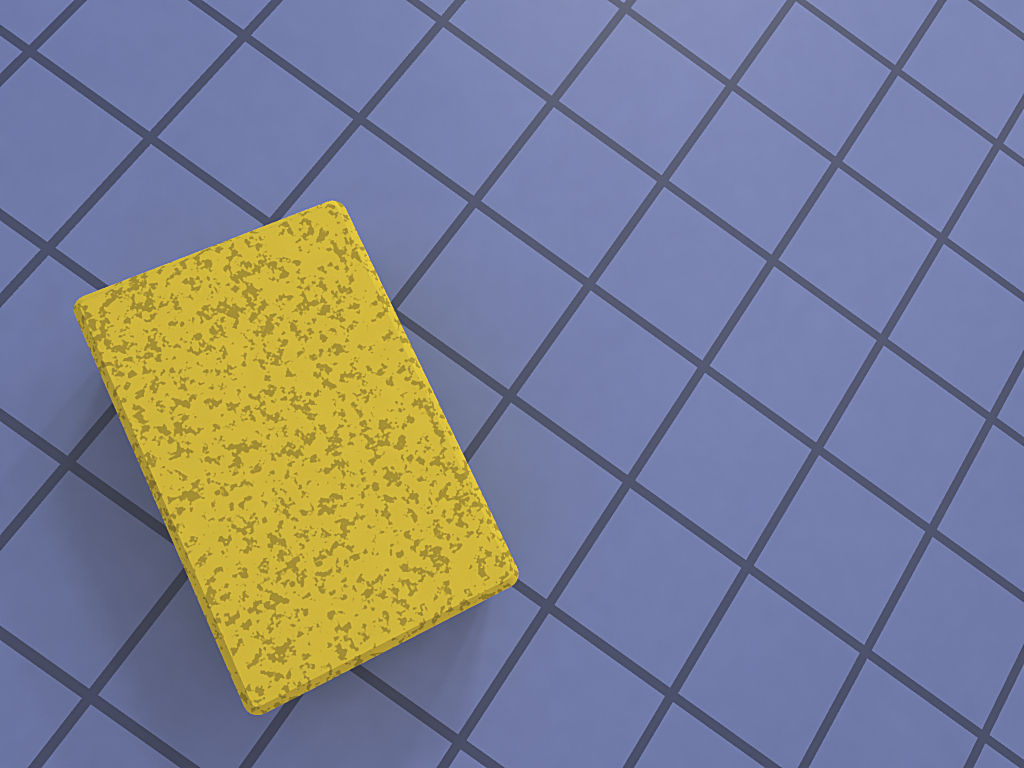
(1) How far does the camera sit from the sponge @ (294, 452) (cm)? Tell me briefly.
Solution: The camera is separated from the sponge @ (294, 452) by 20.0 centimetres.
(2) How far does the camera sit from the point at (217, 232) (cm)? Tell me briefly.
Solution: The camera is separated from the point at (217, 232) by 24.5 centimetres.
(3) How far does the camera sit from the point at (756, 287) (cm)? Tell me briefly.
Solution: The camera is separated from the point at (756, 287) by 26.7 centimetres.
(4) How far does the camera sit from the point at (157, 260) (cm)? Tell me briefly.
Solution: The camera is separated from the point at (157, 260) by 24.1 centimetres.
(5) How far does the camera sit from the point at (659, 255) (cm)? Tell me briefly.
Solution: The camera is separated from the point at (659, 255) by 26.4 centimetres.
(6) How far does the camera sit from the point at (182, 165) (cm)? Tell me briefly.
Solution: The camera is separated from the point at (182, 165) by 24.7 centimetres.
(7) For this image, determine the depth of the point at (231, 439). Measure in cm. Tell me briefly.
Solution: The point at (231, 439) appears at a camera distance of 19.8 centimetres.
